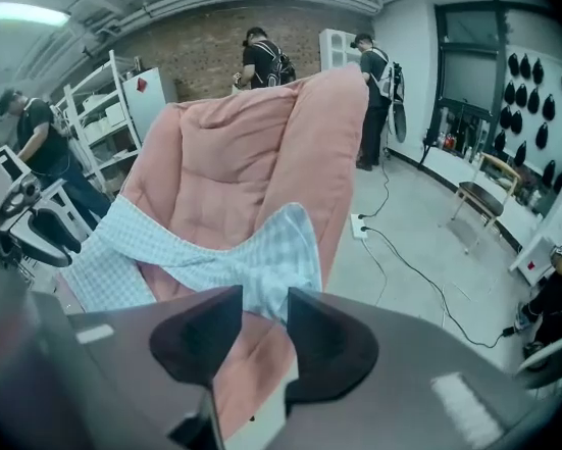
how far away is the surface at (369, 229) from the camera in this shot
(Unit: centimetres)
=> That's 108.0 centimetres.
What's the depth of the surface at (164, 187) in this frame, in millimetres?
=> Looks like 404 millimetres.
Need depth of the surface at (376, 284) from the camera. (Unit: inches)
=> The camera is 30.8 inches from the surface at (376, 284).
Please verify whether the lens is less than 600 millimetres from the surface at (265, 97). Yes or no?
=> Yes
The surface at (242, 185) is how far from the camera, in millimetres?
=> About 334 millimetres from the camera.
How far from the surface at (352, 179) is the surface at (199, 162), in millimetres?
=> It comes to 391 millimetres.
